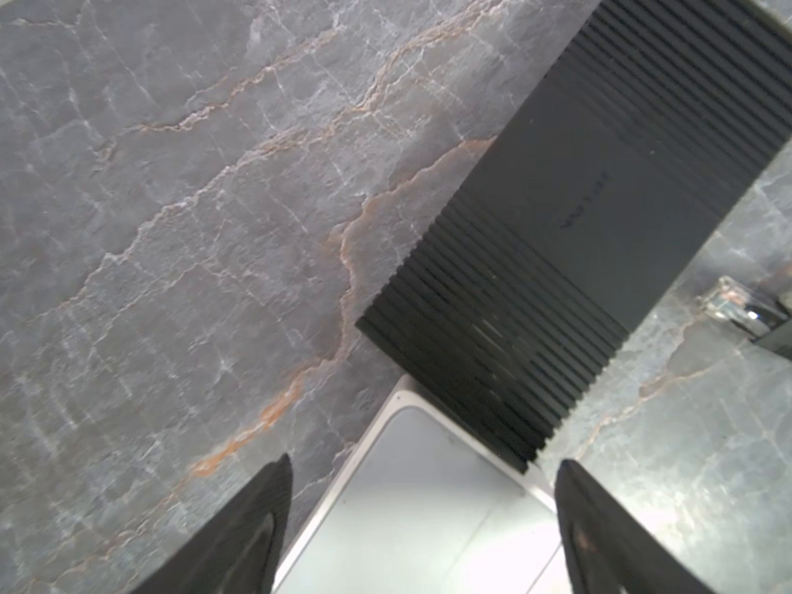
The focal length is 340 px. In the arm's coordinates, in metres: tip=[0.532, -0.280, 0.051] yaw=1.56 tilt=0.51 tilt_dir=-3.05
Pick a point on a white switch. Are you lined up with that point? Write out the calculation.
White switch: at (423, 514)
Where the gripper would land: (417, 442)
Offset right in the picture ≈ 0.002 m
Offset up in the picture ≈ -0.025 m
Picture right, in the arm's axes = (cos(yaw), sin(yaw)) = (cos(1.56), sin(1.56)) = (0.011, 1.000)
Picture up, in the arm's axes = (-sin(yaw), cos(yaw)) = (-1.000, 0.011)
Move = offset right × picture right + offset up × picture up = 0.002 × (0.011, 1.000) + (-0.025) × (-1.000, 0.011) = (0.025, 0.002) m
New position = tip + move = (0.532, -0.280) + (0.025, 0.002) = (0.557, -0.278) m
Length of the move = √(0.025² + 0.002²) = 0.025 m
Lined up (within 0.02 m)? 0.025 ≥ 0.02, so no
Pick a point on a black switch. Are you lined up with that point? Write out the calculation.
Black switch: at (577, 230)
Where the gripper would land: (417, 442)
Offset right in the picture ≈ 0.047 m
Offset up in the picture ≈ 0.068 m
Picture right, in the arm's axes = (cos(yaw), sin(yaw)) = (cos(1.56), sin(1.56)) = (0.011, 1.000)
Picture up, in the arm's axes = (-sin(yaw), cos(yaw)) = (-1.000, 0.011)
Move = offset right × picture right + offset up × picture up = 0.047 × (0.011, 1.000) + 0.068 × (-1.000, 0.011) = (-0.067, 0.048) m
New position = tip + move = (0.532, -0.280) + (-0.067, 0.048) = (0.465, -0.232) m
Length of the move = √((-0.067)² + 0.048²) = 0.082 m
Lined up (within 0.02 m)? 0.082 ≥ 0.02, so no
